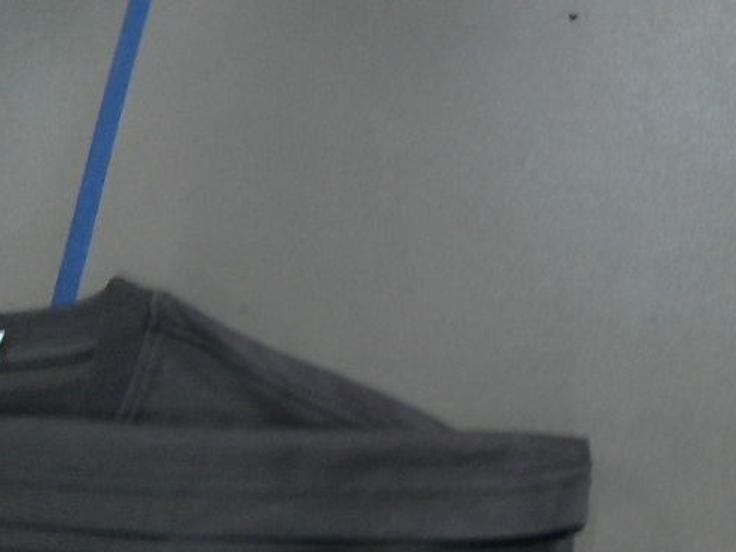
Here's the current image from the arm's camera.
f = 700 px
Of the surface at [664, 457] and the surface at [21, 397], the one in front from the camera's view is the surface at [664, 457].
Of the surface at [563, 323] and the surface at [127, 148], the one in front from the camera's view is the surface at [563, 323].
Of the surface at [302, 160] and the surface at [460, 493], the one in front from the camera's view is the surface at [460, 493].
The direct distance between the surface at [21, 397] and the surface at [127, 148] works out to 0.11 meters.
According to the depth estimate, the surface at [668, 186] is 0.25 meters from the camera.
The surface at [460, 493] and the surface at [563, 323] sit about 0.07 meters from each other.
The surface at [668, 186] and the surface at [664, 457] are 0.10 meters apart.
